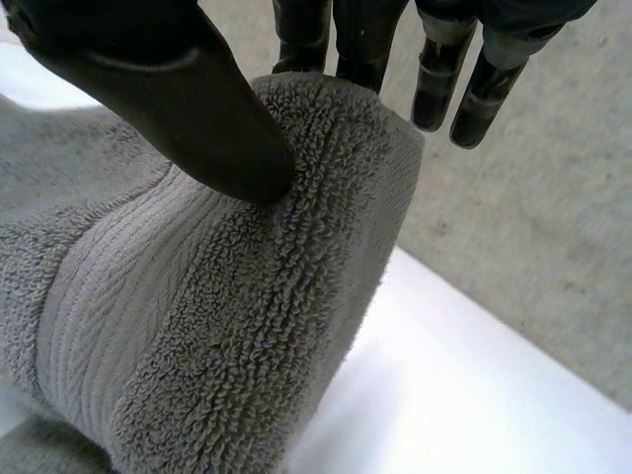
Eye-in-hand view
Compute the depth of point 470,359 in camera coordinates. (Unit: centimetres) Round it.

49

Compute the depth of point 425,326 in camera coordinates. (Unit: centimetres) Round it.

51

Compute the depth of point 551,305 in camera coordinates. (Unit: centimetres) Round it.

59

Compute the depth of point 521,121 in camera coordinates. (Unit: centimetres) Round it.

58

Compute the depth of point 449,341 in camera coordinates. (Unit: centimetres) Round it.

51

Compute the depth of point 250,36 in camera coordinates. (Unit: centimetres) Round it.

82

